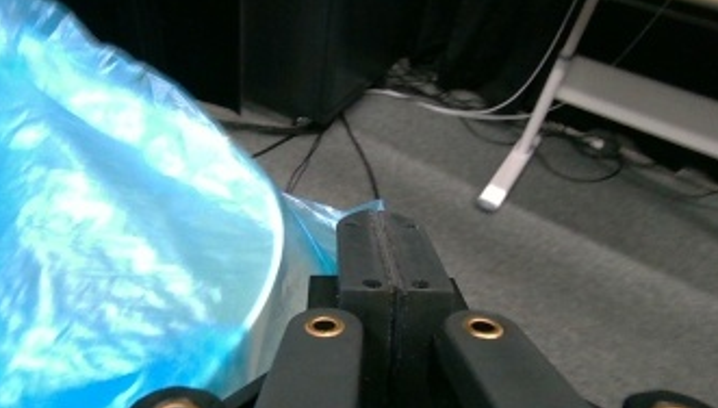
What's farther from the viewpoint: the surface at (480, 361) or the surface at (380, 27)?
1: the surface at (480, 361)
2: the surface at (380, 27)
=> 2
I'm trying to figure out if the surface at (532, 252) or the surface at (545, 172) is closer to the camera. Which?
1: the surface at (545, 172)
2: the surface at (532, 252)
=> 2
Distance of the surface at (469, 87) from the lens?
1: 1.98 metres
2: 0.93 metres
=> 1
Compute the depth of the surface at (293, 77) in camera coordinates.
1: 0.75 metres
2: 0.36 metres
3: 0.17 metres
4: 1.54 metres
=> 4
